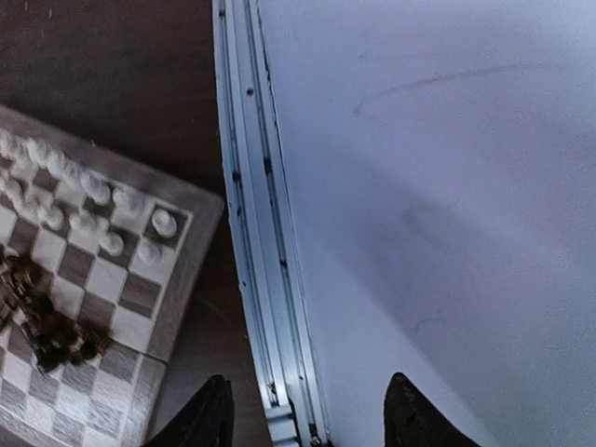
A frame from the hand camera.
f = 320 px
**Work out how far the spot at pixel <69, 278> is from the camera's viewpoint. Reply in plain English.**
Looks like 8.0 inches.

**How far away from the viewer does the spot at pixel <73, 109> sit? Reply in plain English.**
Its depth is about 9.6 inches.

**How far into the scene is the spot at pixel <219, 302>, counting from the camera? Reply in plain English.**
Around 10.2 inches.

**I need to know: is the spot at pixel <150, 358> nearer the camera than the spot at pixel <277, 263> is? (yes/no)**
yes

**What's the camera's distance to the spot at pixel <138, 224>? Reply in plain English.**
About 8.9 inches.

